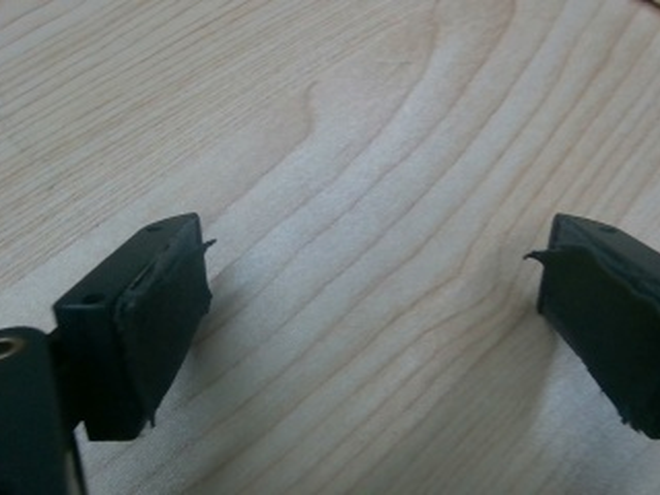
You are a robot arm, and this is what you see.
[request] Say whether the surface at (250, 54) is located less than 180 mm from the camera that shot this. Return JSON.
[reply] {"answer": true}
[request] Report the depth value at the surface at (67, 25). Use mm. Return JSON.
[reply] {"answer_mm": 147}
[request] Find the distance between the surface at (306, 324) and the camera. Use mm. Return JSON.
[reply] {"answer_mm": 113}
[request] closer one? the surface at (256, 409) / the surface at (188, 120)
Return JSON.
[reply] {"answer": "surface at (256, 409)"}
